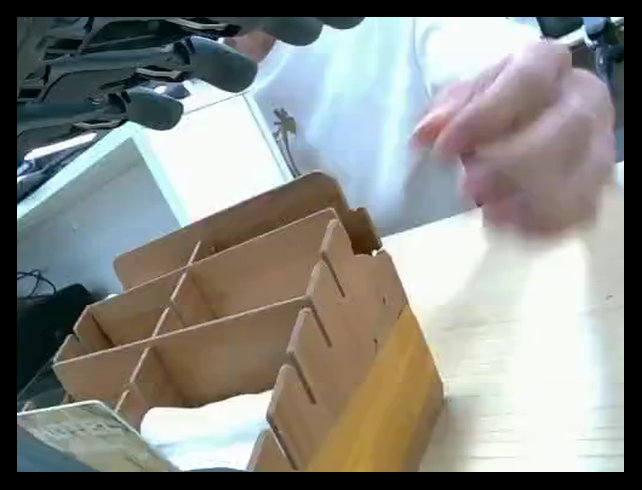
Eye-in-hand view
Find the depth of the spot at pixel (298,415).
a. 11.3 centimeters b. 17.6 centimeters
b.
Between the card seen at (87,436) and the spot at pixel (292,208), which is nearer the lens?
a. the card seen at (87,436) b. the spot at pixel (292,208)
a.
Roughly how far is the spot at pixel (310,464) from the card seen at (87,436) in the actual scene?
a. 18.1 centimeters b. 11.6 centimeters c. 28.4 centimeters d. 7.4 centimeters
d.
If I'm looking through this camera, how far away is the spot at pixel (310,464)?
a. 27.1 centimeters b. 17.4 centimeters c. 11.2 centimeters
b.
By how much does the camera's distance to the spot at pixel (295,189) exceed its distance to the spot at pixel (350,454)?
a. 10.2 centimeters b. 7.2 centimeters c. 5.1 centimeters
b.
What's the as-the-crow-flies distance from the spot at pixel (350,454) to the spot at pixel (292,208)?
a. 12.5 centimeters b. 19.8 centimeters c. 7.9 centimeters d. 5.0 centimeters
a.
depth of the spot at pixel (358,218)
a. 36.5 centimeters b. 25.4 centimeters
b.
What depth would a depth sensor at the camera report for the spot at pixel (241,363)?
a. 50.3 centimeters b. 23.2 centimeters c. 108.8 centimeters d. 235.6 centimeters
b.
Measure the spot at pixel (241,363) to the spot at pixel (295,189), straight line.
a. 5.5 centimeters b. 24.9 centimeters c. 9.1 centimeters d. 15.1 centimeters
c.
